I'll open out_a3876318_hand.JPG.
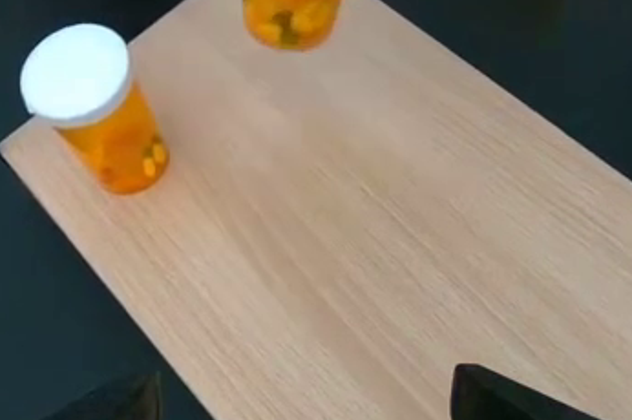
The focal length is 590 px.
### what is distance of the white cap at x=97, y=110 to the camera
about 22.3 cm

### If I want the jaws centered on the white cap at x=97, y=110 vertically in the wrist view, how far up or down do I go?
up 4.5 cm

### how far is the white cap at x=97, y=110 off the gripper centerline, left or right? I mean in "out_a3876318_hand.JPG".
left 6.7 cm

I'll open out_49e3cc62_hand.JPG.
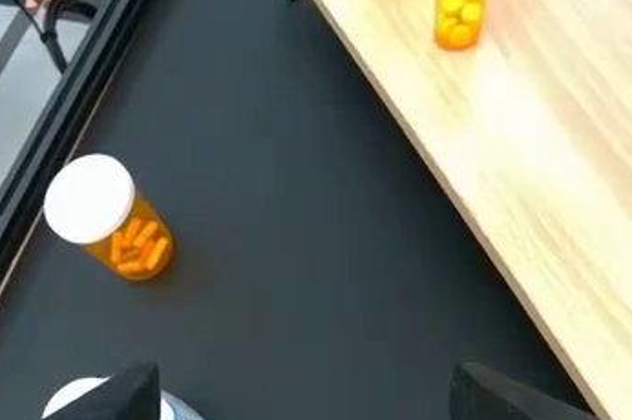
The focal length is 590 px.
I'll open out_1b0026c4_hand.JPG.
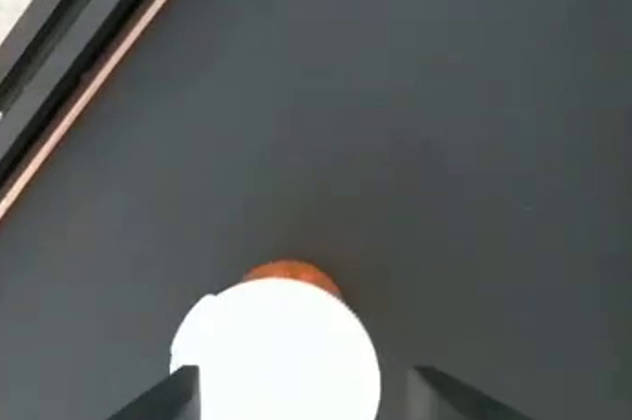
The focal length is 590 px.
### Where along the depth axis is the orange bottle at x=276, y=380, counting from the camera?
about 11.4 cm

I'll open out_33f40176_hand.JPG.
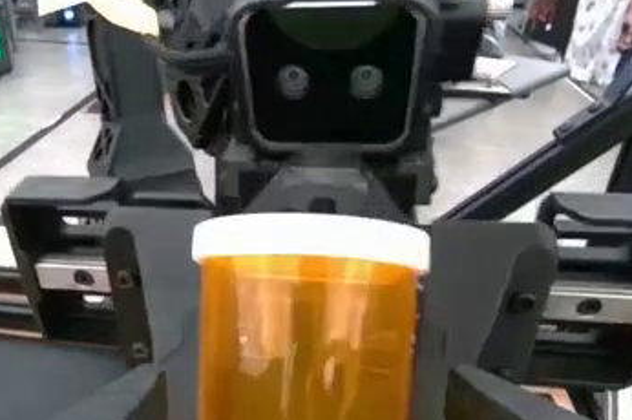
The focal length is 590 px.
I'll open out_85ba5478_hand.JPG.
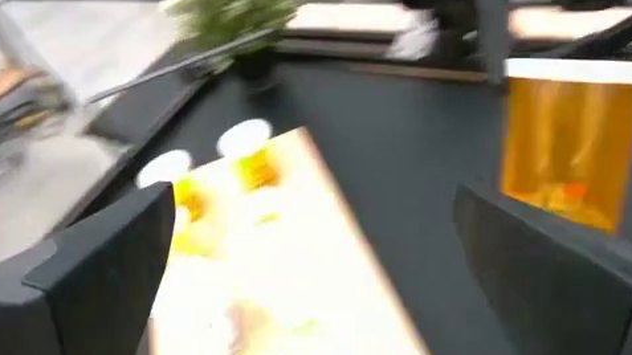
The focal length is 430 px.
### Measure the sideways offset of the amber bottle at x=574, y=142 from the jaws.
right 9.3 cm

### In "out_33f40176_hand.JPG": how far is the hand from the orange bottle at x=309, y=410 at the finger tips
about 1.3 cm

